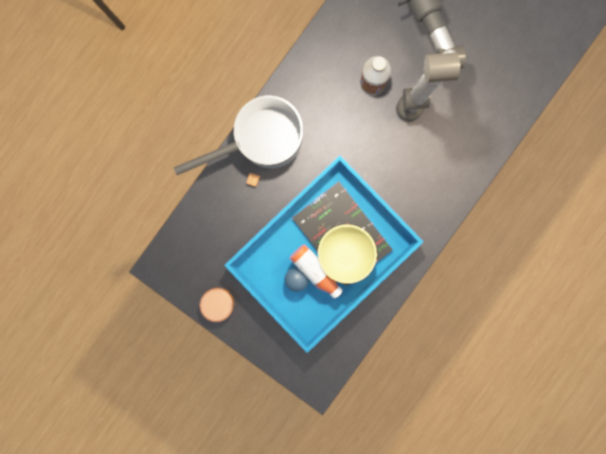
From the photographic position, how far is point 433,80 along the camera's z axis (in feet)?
3.33

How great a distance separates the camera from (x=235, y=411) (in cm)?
211.8

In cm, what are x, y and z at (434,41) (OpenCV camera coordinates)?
(31.0, -44.0, 124.0)

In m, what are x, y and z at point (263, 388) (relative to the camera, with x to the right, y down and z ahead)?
(-0.158, 0.651, 2.117)

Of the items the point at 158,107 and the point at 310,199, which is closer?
the point at 310,199

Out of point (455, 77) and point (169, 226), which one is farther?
point (169, 226)

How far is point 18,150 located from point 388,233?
164.5cm

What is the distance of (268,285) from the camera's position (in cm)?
138.5

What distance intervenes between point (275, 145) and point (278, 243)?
0.26 meters

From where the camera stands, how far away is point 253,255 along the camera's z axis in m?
1.39

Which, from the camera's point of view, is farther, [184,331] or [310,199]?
[184,331]

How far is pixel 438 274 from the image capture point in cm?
210.5

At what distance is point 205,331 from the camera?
6.986ft

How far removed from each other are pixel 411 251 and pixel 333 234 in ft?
0.65

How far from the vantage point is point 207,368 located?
212.6 cm

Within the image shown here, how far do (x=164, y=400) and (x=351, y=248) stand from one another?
1.23 metres

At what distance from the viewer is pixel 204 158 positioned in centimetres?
128.9
